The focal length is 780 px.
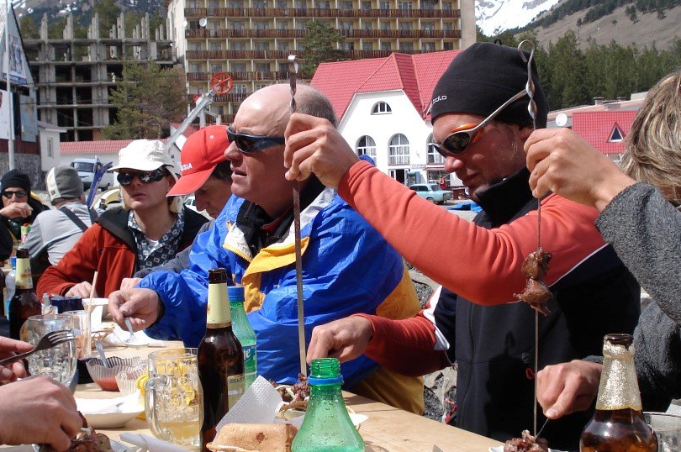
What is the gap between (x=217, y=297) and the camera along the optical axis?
86.5 inches

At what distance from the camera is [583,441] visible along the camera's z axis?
4.80 ft

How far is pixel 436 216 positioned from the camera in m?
2.35

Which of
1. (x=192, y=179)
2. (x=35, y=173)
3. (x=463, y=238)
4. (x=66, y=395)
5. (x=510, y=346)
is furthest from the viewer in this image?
(x=35, y=173)

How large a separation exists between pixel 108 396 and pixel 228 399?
98 cm

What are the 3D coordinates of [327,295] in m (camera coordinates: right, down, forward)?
(-0.05, 0.29, 3.25)

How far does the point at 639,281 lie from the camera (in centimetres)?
178

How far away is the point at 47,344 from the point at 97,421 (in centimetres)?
31

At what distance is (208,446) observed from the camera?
81.9 inches

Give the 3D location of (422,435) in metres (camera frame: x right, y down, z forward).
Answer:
(0.26, 0.66, 2.47)

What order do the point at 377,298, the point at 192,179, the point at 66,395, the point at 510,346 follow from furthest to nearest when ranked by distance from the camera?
the point at 192,179 > the point at 377,298 > the point at 510,346 > the point at 66,395

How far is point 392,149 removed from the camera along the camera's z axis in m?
52.7

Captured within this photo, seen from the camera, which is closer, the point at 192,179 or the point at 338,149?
the point at 338,149

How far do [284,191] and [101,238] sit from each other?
294 centimetres

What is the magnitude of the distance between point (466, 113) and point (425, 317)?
0.90 m

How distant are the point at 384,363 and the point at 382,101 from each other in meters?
49.1

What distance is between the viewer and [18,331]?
12.3 ft

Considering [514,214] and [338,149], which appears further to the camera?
[514,214]

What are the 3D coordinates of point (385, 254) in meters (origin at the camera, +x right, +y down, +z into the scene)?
(0.20, 0.12, 3.46)

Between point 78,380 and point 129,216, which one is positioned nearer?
point 78,380

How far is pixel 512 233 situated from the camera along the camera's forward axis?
8.14 ft

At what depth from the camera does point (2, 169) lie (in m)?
48.8

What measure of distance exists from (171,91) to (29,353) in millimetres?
71460
